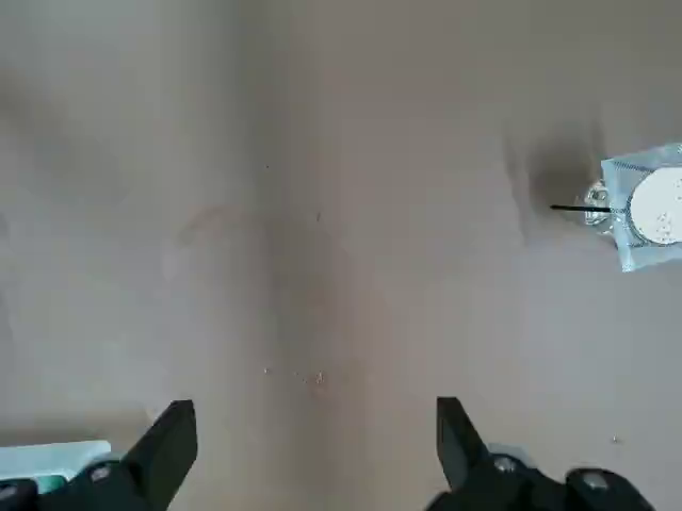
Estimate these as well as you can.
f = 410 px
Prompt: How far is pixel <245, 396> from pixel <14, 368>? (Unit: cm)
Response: Approximately 37.1 cm.

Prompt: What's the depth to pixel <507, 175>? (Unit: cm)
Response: Estimated at 57.2 cm.

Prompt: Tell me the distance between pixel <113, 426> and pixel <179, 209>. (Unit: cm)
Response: The distance is about 36.6 cm.

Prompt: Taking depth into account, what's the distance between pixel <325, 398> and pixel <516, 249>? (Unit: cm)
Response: My estimate is 35.7 cm.

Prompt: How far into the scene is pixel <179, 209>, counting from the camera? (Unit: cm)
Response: About 60.2 cm from the camera.

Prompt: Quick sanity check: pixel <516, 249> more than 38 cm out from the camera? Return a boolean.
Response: true

